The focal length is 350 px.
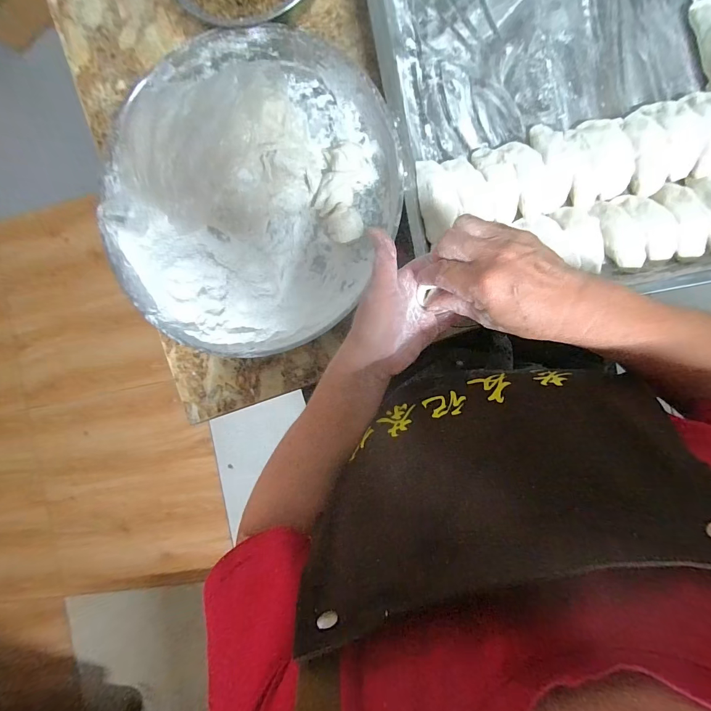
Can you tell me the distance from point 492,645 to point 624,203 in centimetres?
43.9

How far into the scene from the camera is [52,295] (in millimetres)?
1086

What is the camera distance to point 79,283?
1084 mm

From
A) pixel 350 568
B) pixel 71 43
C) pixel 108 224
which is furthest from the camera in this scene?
pixel 71 43

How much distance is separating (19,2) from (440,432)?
5.244 feet

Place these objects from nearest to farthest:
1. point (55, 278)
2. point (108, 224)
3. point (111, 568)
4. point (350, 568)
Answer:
point (350, 568)
point (108, 224)
point (55, 278)
point (111, 568)

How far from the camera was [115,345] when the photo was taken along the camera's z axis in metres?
1.11

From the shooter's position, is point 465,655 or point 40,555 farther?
point 40,555

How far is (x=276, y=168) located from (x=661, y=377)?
0.42 meters

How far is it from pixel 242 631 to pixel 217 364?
0.34 m

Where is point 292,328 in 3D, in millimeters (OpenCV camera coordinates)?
(-81, -36, 460)

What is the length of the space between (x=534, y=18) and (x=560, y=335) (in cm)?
41.5

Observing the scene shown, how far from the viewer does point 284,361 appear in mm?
488

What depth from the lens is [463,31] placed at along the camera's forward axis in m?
0.42

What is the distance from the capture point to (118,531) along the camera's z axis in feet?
3.81

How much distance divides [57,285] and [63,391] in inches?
13.09

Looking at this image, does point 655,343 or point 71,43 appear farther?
point 71,43

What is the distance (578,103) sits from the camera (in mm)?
402

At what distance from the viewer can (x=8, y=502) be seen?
1213mm

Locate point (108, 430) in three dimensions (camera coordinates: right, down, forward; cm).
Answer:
(-77.4, 23.2, 113.0)

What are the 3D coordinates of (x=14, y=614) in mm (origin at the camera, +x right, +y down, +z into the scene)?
(-1219, 923, 1314)

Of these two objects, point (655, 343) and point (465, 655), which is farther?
point (655, 343)

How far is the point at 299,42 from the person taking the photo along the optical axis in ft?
1.37
